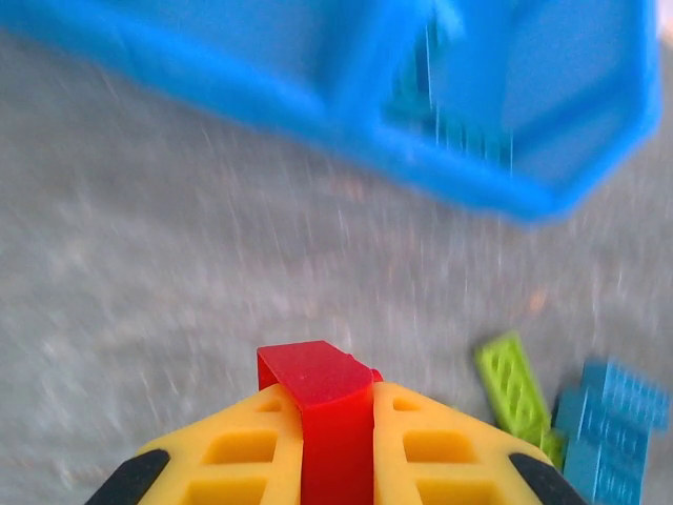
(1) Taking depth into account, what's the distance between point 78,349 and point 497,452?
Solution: 20.5cm
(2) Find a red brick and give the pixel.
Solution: 319,405
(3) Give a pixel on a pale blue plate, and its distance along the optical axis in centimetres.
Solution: I can't spot any pale blue plate.
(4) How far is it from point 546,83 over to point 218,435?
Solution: 32.1cm
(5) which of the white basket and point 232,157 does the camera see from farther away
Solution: The camera can't see the white basket from here.
